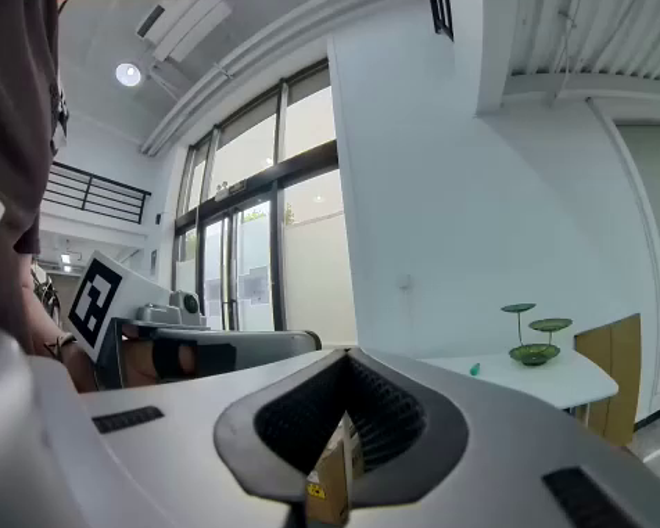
- does the camera sit more than 3.1 m from the spot at pixel (302, 209)
- No
- Estimate, in the real 3D scene, the distance from the spot at pixel (233, 236) to the spot at pixel (302, 209).
- Roughly 1.13 m
- Which is closer: the spot at pixel (323, 101), the spot at pixel (222, 157)?
- The spot at pixel (323, 101)
